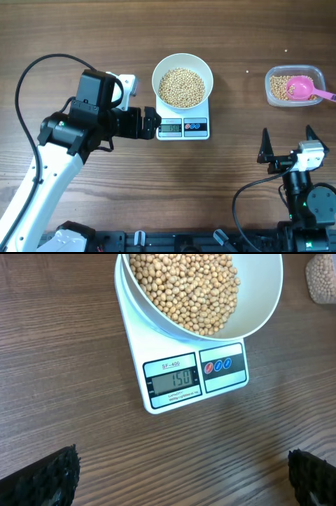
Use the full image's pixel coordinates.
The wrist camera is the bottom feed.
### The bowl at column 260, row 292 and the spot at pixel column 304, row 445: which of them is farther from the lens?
spot at pixel column 304, row 445

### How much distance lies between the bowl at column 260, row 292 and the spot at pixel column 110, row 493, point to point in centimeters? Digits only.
28.1

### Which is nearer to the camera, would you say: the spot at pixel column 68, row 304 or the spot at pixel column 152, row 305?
spot at pixel column 152, row 305

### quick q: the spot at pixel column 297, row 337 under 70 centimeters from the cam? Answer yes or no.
yes

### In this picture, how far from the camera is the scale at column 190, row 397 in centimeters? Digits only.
28.1

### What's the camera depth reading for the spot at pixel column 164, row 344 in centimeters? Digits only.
26.6

